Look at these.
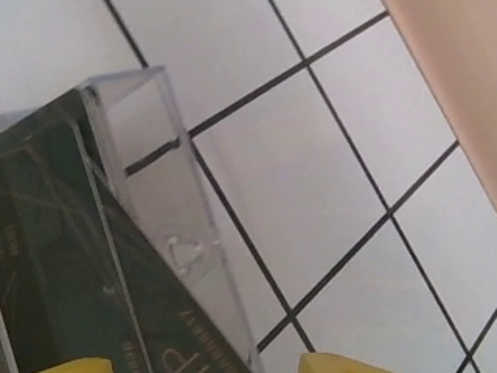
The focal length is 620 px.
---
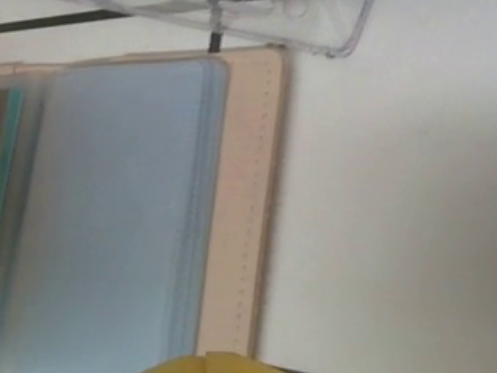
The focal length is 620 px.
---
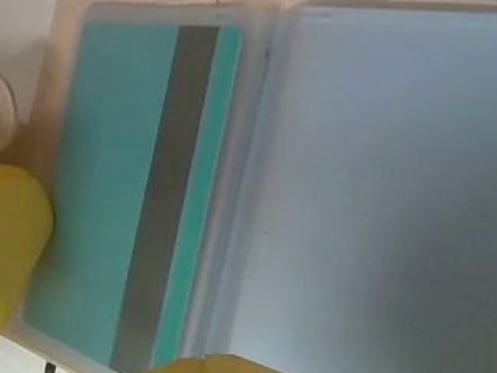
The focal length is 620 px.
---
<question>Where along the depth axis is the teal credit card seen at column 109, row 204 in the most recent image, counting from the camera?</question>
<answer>0.162 m.</answer>
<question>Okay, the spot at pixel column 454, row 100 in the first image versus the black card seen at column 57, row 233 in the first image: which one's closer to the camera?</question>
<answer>The black card seen at column 57, row 233 in the first image.</answer>
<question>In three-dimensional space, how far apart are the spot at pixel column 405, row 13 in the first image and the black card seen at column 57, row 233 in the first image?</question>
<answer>0.332 m.</answer>
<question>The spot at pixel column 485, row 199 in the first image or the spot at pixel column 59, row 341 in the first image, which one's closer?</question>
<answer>The spot at pixel column 59, row 341 in the first image.</answer>
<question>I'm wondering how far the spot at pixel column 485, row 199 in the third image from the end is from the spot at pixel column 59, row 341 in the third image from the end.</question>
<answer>0.347 m.</answer>
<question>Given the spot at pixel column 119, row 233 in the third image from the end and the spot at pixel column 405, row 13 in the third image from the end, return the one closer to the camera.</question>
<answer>The spot at pixel column 119, row 233 in the third image from the end.</answer>
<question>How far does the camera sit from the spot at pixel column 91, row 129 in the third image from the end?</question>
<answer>0.146 m.</answer>
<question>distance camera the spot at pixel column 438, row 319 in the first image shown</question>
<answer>0.370 m.</answer>
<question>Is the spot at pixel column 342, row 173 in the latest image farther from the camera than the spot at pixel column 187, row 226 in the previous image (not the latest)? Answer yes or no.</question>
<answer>No.</answer>
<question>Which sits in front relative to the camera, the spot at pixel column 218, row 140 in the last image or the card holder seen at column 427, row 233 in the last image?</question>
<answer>The card holder seen at column 427, row 233 in the last image.</answer>
